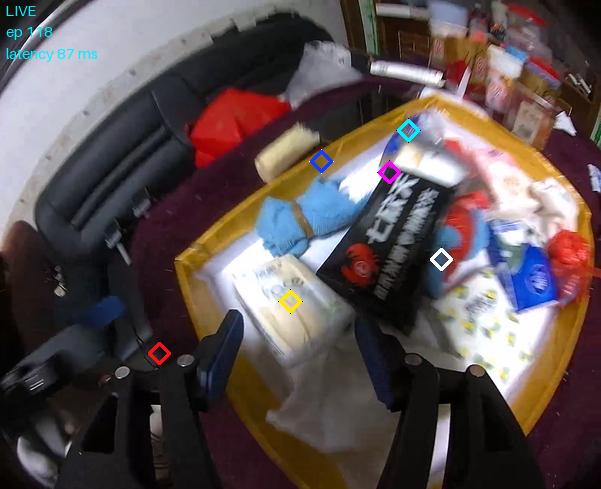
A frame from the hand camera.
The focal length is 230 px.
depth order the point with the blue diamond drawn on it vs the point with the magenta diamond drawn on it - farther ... The point with the blue diamond drawn on it
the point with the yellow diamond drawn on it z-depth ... 13.2 centimeters
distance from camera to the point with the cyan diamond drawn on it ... 16.6 centimeters
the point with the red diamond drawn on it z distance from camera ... 16.0 centimeters
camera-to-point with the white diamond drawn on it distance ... 11.1 centimeters
